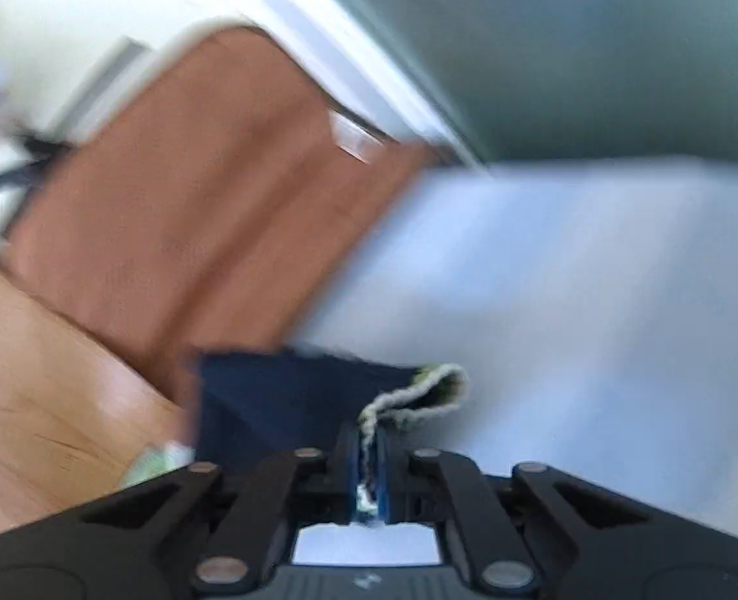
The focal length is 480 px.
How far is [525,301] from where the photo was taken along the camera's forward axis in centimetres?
17.4

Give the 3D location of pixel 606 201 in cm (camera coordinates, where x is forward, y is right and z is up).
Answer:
(17.3, 9.5, 4.0)

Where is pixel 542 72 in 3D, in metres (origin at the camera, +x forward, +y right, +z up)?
(0.331, 0.135, 0.178)

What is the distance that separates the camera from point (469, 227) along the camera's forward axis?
0.23 metres

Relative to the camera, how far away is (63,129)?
376 mm

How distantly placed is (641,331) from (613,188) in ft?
0.23

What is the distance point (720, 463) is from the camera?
9.1cm

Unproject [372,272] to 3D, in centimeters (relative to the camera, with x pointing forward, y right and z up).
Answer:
(27.1, 0.2, 1.6)

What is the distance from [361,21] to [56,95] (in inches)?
12.13

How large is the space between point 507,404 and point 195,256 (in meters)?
0.37

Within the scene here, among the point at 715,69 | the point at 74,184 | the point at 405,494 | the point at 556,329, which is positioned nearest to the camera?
the point at 405,494

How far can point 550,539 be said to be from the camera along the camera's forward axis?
0.215ft

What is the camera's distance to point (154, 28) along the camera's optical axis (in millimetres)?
397

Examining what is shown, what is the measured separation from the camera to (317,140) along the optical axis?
471mm

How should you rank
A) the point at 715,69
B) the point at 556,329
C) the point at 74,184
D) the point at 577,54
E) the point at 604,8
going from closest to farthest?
the point at 556,329, the point at 715,69, the point at 604,8, the point at 577,54, the point at 74,184

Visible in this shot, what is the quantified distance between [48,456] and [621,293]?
1.775 ft

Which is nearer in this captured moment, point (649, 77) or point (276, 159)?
point (649, 77)

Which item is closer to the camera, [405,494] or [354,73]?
[405,494]

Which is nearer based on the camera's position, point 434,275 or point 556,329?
point 556,329

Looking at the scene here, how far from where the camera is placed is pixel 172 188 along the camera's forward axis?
426 millimetres

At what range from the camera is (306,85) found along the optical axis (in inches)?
18.44

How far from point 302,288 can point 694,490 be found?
26.5cm

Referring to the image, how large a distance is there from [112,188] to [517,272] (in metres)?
0.38
